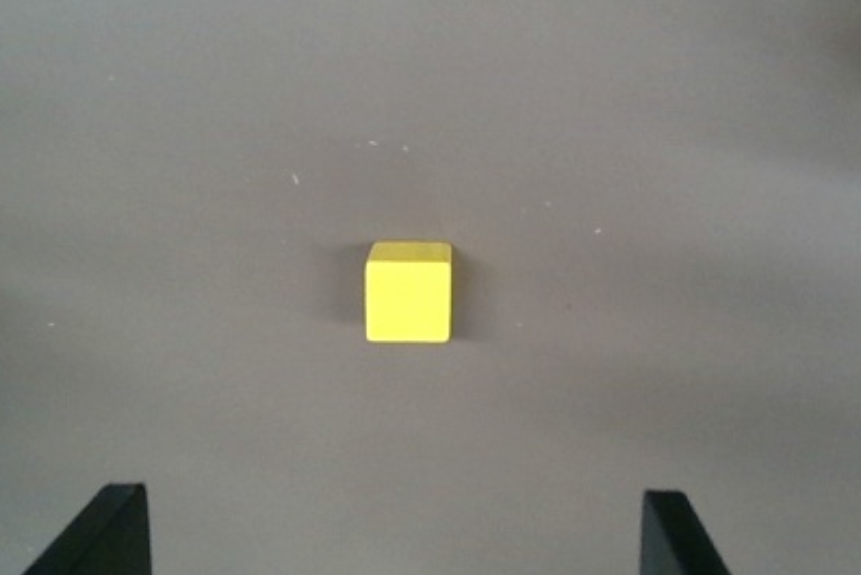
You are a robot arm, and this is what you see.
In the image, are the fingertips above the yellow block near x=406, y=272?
No.

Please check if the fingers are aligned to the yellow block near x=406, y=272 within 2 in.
yes

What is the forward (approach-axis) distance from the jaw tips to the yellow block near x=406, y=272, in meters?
Around 0.33 m to go.

